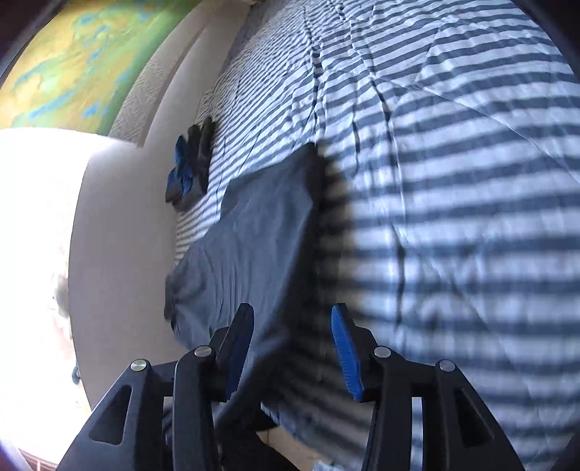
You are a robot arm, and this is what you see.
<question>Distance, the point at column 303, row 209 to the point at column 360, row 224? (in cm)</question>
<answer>4.9</answer>
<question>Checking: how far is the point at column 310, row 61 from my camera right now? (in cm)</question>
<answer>22.7</answer>
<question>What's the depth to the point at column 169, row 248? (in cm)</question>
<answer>69.4</answer>
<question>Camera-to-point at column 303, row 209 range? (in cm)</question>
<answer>18.1</answer>
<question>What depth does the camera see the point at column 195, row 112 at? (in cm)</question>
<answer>70.0</answer>
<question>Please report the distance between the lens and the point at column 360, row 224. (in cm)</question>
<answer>15.7</answer>
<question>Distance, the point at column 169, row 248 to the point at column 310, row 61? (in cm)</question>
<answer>69.9</answer>
